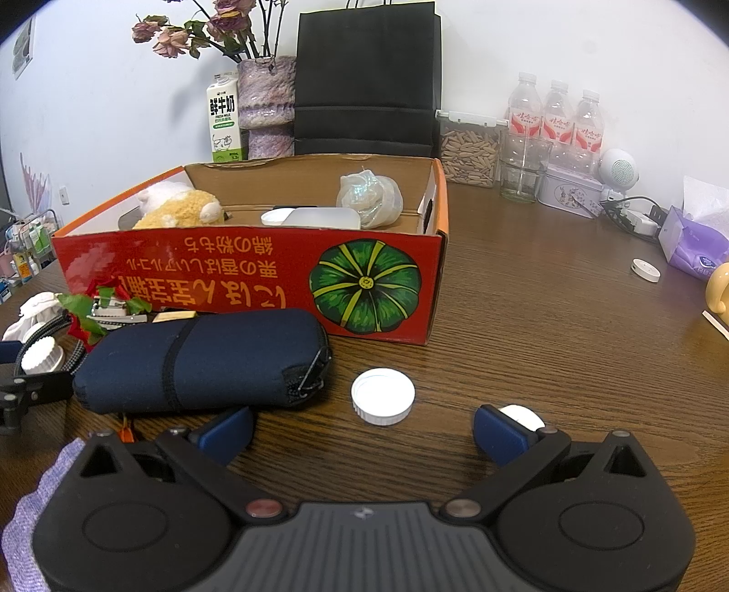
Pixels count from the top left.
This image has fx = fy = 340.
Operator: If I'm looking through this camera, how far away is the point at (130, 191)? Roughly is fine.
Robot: 11 in.
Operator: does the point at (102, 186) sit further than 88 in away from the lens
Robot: No
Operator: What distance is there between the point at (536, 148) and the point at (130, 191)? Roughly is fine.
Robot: It's about 23 in.
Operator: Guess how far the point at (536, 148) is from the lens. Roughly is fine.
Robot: The depth is 18 in.
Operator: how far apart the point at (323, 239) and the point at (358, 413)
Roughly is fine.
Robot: 3 in or so.
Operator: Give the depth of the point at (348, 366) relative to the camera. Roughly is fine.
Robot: 7 in.
